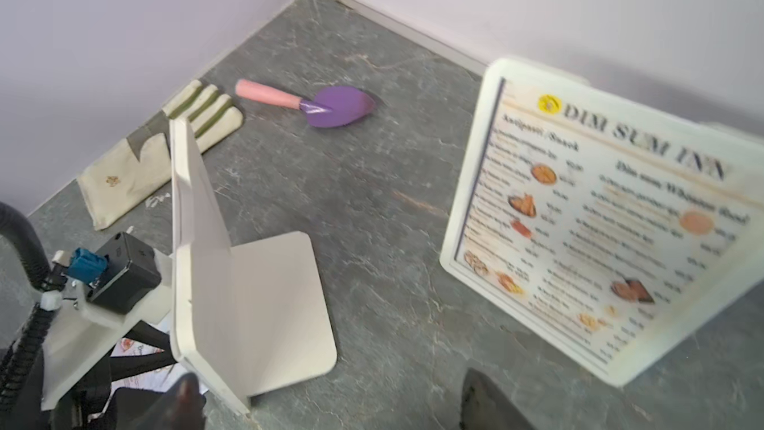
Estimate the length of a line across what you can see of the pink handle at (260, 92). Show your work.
True size ≈ 9.8 cm
Edges: (235, 86), (299, 103)
Size in the image = sqrt((299 - 235)^2 + (103 - 86)^2) = 66 px
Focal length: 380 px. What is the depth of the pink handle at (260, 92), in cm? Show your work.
Depth = focal length * true size / size in the image = 380 * 9.8 / 66 = 56.4 cm
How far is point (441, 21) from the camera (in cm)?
53.2
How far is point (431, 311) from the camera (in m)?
0.375
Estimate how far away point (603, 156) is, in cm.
22.6
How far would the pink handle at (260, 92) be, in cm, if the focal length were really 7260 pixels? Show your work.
Depth = focal length * true size / size in the image = 7260 * 9.8 / 66 = 1078.0 cm
